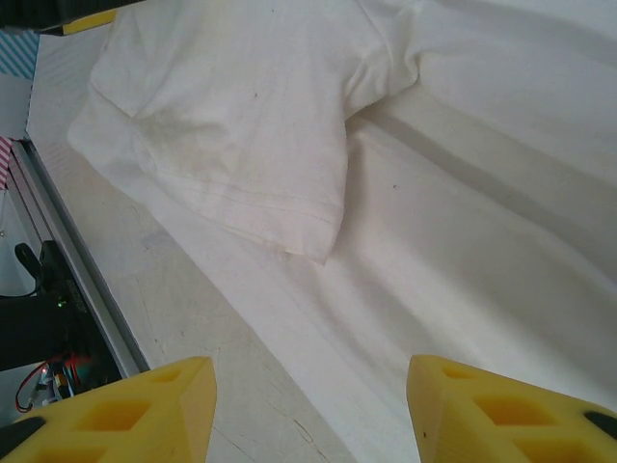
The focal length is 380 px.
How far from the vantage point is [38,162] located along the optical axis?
0.481 m

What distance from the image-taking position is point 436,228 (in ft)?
0.434

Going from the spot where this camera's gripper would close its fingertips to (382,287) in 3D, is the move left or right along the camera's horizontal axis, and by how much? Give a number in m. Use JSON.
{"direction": "right", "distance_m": 0.029}

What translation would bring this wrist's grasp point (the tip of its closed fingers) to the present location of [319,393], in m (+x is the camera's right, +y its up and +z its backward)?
(0.006, -0.037, -0.078)

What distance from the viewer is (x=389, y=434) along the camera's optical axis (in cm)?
14.8

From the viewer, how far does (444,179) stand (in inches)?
5.13

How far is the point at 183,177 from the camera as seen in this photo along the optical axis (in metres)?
0.209

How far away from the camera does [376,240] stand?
0.149 m

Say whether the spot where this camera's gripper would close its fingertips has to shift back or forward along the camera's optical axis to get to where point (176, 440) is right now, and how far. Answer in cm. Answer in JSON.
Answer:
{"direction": "back", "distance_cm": 2.3}

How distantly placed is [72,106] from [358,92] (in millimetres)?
341

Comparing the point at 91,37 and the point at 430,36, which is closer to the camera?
the point at 430,36

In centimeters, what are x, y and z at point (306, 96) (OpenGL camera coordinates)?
(0.1, 5.7, -15.8)

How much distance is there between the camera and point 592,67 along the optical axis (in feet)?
0.342

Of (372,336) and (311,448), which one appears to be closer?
(372,336)

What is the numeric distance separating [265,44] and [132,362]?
258 millimetres

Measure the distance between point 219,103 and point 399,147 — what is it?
10.5cm

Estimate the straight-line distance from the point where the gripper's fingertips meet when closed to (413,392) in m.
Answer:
0.025

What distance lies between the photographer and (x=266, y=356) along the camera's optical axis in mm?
196

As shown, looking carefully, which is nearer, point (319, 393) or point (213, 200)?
point (319, 393)

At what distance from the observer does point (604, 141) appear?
0.337 feet

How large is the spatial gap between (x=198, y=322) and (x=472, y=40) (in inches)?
8.05

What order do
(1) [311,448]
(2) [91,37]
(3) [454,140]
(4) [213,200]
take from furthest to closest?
(2) [91,37], (4) [213,200], (1) [311,448], (3) [454,140]

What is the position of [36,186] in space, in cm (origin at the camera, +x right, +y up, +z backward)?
(-32.6, 5.6, -45.7)

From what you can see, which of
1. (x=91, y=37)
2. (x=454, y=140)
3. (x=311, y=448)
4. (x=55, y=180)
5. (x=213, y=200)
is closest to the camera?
(x=454, y=140)

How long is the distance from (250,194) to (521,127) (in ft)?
0.383

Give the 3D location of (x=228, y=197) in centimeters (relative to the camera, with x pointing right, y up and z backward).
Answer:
(-3.9, 1.8, -19.4)

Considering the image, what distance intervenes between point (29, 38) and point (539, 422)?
62.5 cm
